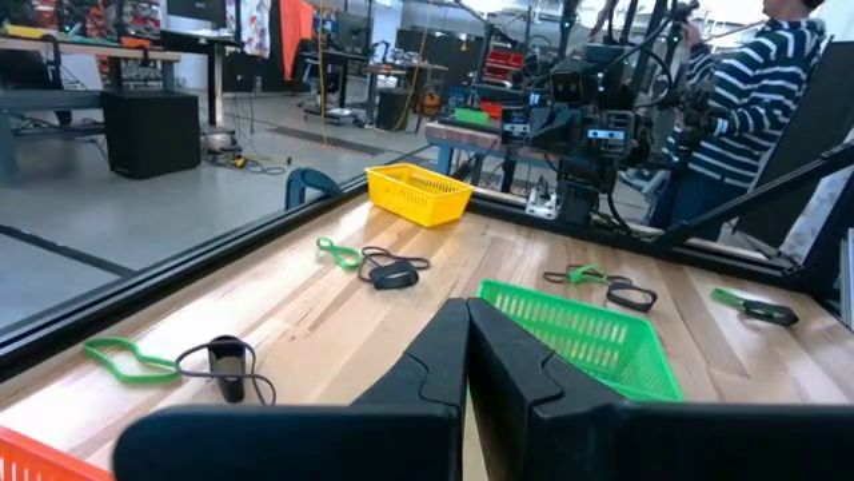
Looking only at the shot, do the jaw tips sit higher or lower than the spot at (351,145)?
Lower
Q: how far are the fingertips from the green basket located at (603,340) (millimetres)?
~318 mm
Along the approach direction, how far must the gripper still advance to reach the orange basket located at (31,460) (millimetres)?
~43 mm
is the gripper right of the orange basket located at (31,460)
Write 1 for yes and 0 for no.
1
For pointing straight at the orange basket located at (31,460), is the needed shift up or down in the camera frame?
Down
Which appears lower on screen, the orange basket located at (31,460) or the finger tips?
The orange basket located at (31,460)
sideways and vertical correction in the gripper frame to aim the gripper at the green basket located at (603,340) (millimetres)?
Right: 144 mm, down: 156 mm
